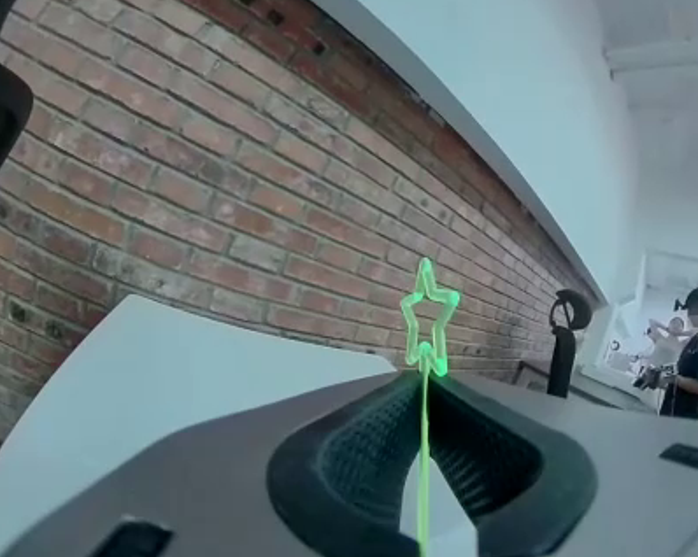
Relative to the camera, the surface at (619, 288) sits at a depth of 68.7in.
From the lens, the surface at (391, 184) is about 26.0in away.
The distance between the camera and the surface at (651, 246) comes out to 60.8in.
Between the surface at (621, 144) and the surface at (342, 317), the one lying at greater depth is the surface at (621, 144).
